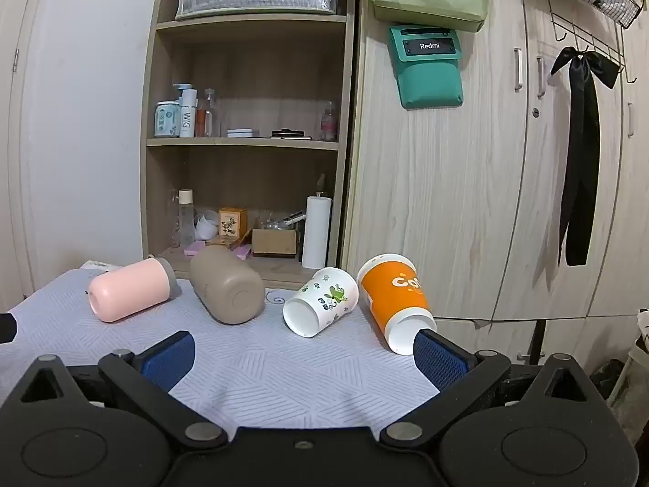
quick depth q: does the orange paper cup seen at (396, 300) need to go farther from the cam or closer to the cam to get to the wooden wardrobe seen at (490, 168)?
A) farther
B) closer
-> A
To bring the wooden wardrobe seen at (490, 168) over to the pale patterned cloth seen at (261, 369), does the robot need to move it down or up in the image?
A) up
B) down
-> B
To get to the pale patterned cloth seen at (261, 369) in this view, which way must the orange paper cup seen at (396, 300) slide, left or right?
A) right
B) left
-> B
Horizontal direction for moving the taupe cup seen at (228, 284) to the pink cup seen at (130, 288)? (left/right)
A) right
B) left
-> B
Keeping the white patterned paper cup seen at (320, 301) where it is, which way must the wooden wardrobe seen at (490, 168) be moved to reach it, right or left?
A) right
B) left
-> B
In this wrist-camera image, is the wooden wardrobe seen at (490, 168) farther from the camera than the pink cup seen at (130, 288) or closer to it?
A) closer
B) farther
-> B
